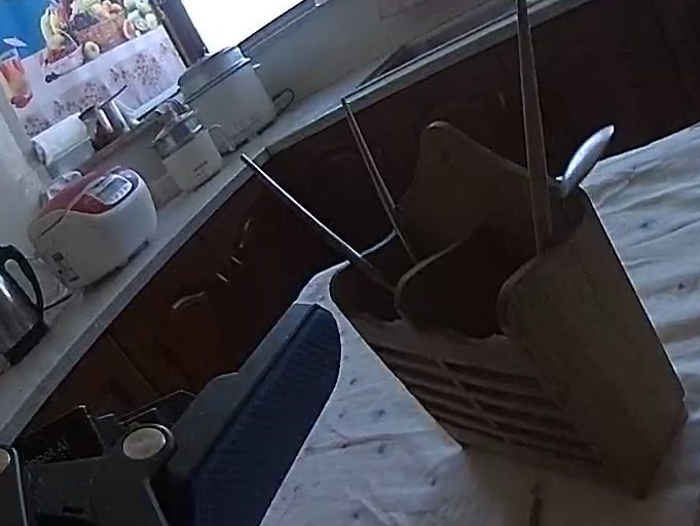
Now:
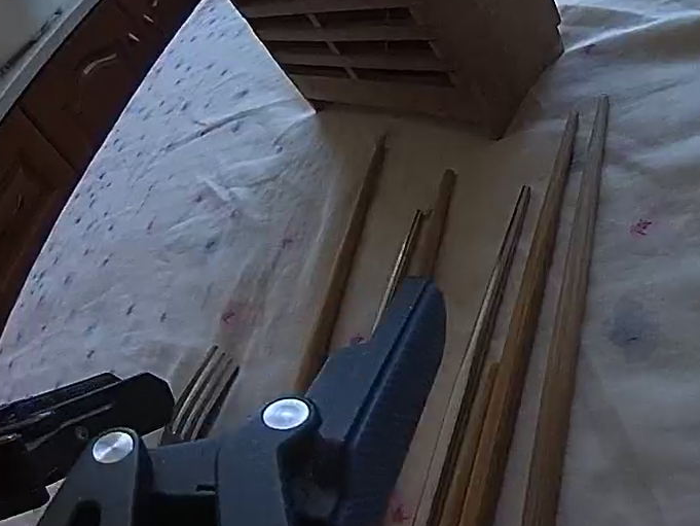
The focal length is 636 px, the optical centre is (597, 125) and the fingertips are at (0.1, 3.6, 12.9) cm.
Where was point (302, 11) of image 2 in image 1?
[463, 395]
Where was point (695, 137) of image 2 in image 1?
out of view
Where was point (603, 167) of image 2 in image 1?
out of view
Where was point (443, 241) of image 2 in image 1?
out of view
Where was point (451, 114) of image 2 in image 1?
[598, 477]
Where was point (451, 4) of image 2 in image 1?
[609, 422]
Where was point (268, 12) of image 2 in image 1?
[426, 385]
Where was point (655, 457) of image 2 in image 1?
out of view
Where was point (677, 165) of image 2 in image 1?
out of view
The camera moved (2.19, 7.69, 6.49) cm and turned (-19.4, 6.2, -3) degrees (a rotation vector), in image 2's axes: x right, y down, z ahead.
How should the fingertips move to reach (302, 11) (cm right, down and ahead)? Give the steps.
Same point in image 1: (463, 395)
Lens distortion: too large to triangulate
Estimated depth ≈ 24.9 cm
Right of the camera ≈ -12.7 cm
Down from the camera ≈ -4.9 cm
Offset = (right, down, depth) − fingertips = (-12.7, -4.9, 24.9) − (0.1, 3.6, 12.9) = (-12.8, -8.5, 12.0) cm
Between the fingers? no
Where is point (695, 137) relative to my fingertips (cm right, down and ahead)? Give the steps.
Same point in image 1: out of view, so can't triangulate
Estimated depth ≈ 21.3 cm
Right of the camera = (x − centre x) × depth ÷ focal length = (695 − 597) × 21.3 ÷ 636 = 3.3 cm
Down from the camera = (y − centre y) × depth ÷ focal length = (137 − 125) × 21.3 ÷ 636 = 0.4 cm
Offset = (right, down, depth) − fingertips = (3.3, 0.4, 21.3) − (0.1, 3.6, 12.9) = (3.2, -3.2, 8.4) cm
Between the fingers? no
